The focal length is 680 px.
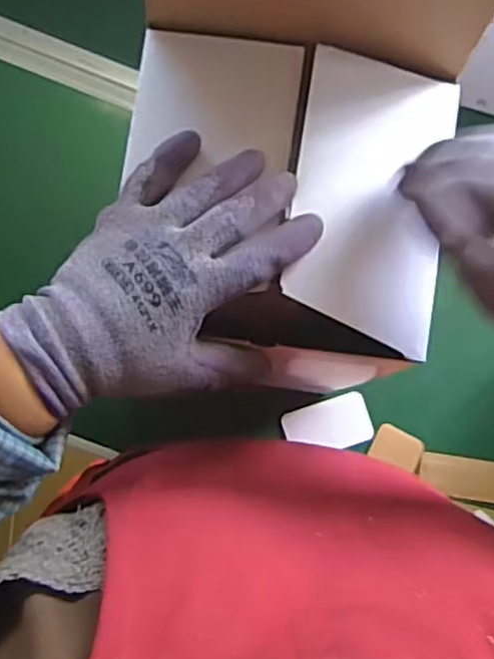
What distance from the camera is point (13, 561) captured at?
298 mm

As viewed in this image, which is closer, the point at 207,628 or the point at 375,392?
the point at 207,628

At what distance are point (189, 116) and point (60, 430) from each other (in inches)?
7.73

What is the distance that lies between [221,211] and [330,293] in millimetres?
77

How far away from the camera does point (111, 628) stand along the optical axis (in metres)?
0.264

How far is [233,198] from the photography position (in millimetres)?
376

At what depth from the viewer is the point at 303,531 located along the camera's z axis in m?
0.328

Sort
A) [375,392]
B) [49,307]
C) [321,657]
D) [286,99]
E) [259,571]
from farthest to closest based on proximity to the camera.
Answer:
[375,392]
[286,99]
[49,307]
[259,571]
[321,657]

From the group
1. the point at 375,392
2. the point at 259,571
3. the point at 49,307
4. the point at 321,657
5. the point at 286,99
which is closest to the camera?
the point at 321,657

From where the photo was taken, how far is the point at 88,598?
0.944 feet

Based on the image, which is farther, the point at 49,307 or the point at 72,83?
the point at 72,83

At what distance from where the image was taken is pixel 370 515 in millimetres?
353

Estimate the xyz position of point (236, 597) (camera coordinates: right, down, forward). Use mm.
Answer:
(-4, 113, 281)

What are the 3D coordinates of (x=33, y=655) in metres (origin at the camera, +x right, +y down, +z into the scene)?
(-0.082, 0.125, 0.254)

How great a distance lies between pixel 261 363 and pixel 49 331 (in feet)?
0.425

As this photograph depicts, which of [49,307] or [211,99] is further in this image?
[211,99]

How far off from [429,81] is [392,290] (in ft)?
0.431

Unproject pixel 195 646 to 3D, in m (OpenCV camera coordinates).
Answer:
(-0.020, 0.123, 0.256)

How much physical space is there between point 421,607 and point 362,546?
0.142ft

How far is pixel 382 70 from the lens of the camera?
0.425 m

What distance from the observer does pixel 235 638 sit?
0.851 ft

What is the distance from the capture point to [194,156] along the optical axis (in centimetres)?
40.0

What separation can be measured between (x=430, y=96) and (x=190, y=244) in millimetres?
179
